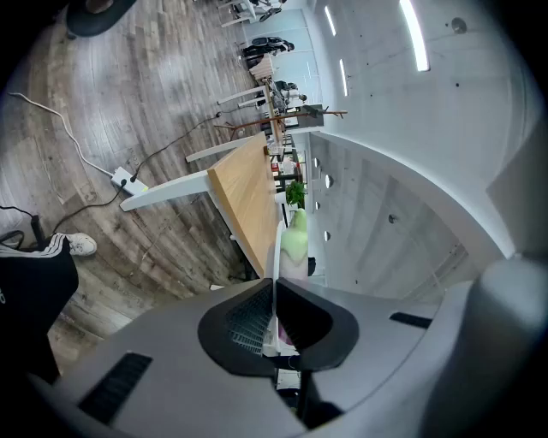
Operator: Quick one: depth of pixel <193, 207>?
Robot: 109.4 cm from the camera.
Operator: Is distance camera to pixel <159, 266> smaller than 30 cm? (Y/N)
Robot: N
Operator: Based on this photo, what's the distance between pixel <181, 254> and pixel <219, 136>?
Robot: It comes to 152.2 cm.
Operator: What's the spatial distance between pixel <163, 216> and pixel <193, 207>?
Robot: My estimate is 32.6 cm.
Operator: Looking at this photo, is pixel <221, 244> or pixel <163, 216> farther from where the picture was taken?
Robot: Looks like pixel <221, 244>.
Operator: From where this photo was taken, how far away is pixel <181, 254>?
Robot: Maybe 90.3 cm.
